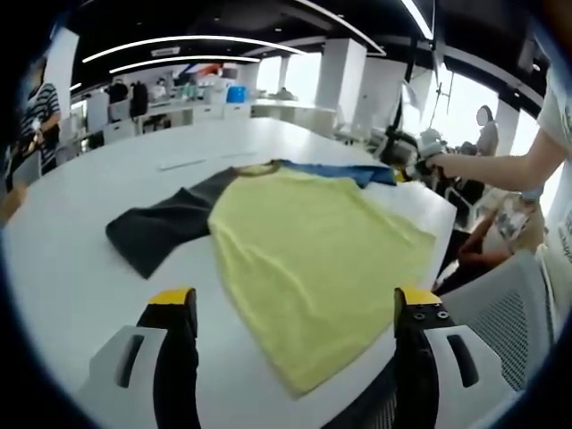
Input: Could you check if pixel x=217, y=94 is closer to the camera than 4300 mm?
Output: yes
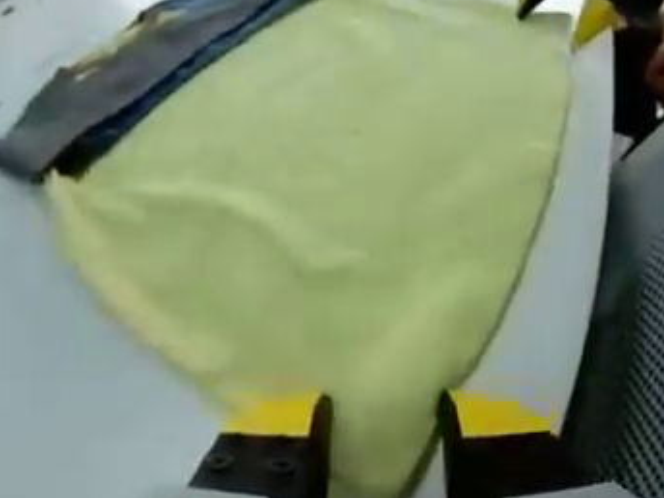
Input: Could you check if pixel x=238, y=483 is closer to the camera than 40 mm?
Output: no
